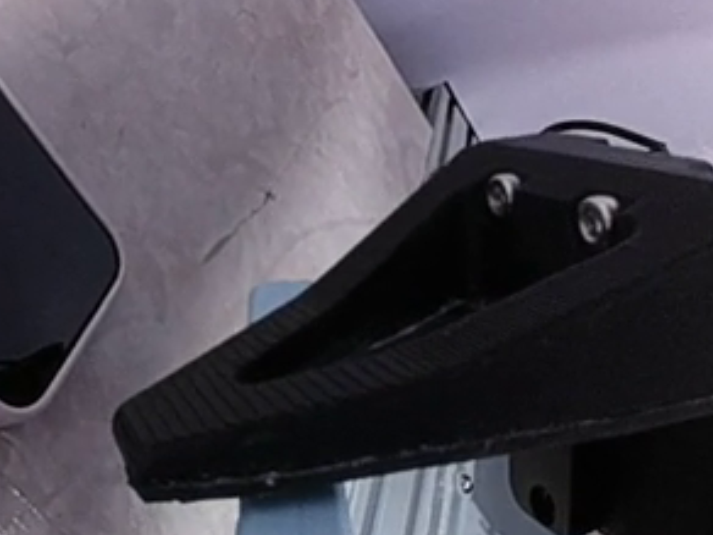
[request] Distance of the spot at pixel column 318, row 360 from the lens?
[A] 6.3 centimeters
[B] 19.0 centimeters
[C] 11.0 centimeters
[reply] C
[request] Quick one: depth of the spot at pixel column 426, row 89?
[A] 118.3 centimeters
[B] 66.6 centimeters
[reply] B
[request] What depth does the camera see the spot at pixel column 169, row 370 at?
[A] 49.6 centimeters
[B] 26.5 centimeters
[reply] B
